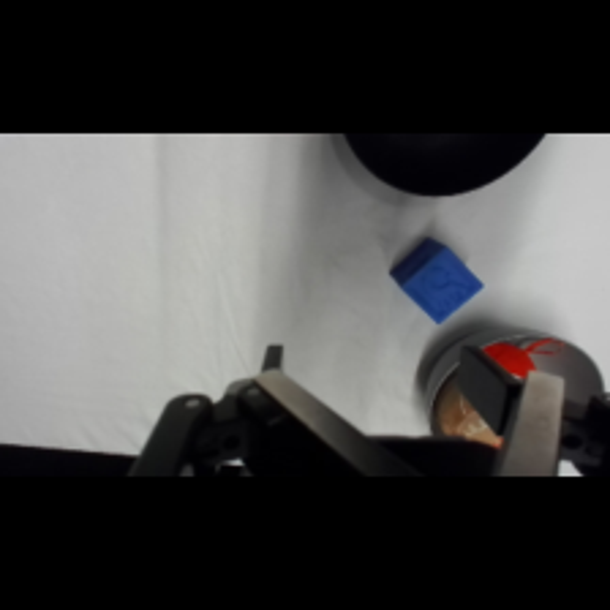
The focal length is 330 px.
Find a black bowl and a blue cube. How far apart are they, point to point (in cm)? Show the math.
Black bowl: at (437, 162), depth ~ 30.0 cm
Blue cube: at (437, 279), depth ~ 30.5 cm
Difference in the image plane ~ 10.6 cm
Depth difference = 30.5 - 30.0 = 0.5 cm
Distance = sqrt(difference in the image plane**2 + depth difference**2) = sqrt(10.6**2 + 0.5**2) = 10.6 cm
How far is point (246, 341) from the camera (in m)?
0.388
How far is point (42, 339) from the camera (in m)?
0.393
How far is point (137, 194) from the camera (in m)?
0.335
